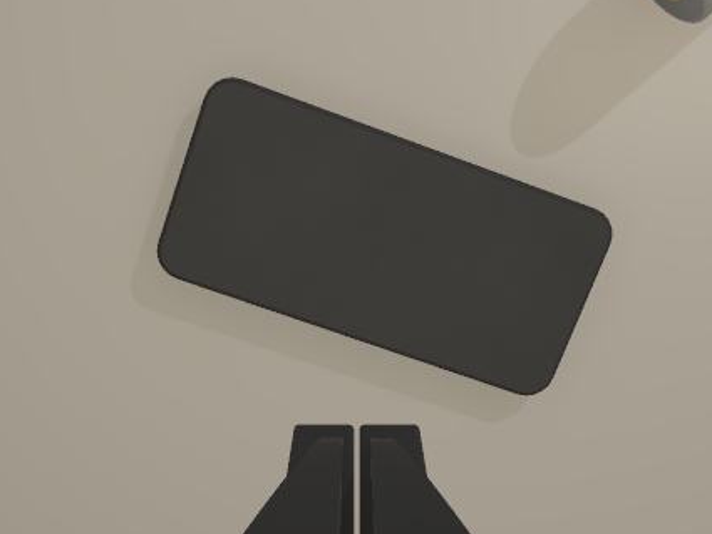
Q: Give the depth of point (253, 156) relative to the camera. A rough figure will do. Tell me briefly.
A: 25 centimetres.
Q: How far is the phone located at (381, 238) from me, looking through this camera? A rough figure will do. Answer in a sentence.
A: The depth is 26 centimetres.
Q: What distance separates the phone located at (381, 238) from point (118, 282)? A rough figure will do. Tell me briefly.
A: About 10 centimetres.
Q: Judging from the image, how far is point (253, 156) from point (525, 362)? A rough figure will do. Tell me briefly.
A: Looks like 13 centimetres.
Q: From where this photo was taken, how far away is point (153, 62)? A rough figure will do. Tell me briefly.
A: Around 26 centimetres.
